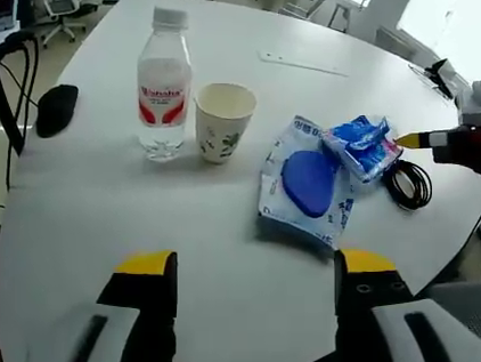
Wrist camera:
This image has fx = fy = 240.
To close the gap between the black mouse and the cup by moving only the black mouse, which way should the arm slide it in the image, right or left? Right
Suppose a coordinate system puts the black mouse at a lower x than the cup. Toward which image side, right or left, does x increase? Right
